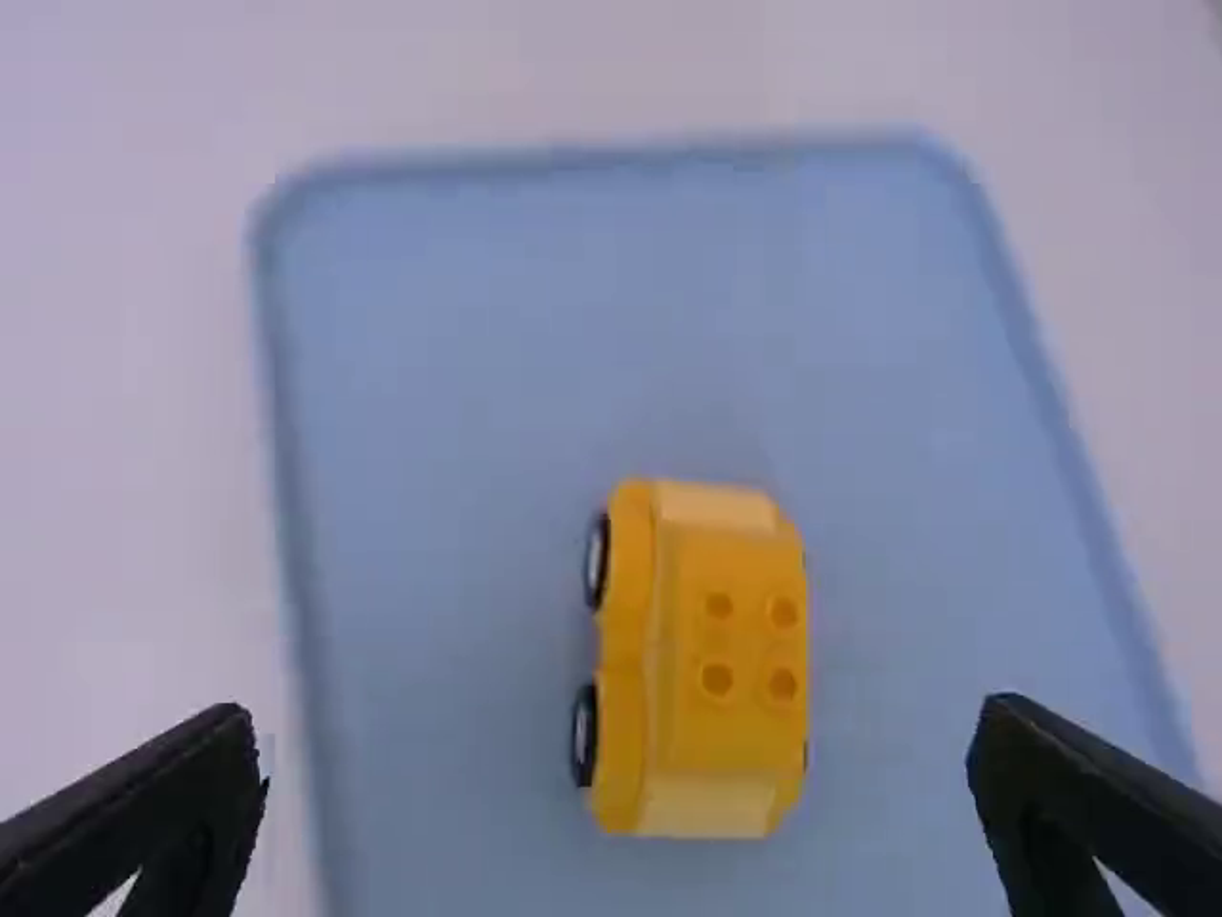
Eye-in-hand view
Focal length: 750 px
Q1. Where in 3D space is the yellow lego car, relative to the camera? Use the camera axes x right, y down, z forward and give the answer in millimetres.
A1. 18, 61, 180

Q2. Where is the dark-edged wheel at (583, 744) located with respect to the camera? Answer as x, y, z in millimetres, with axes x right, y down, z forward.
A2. -8, 77, 207

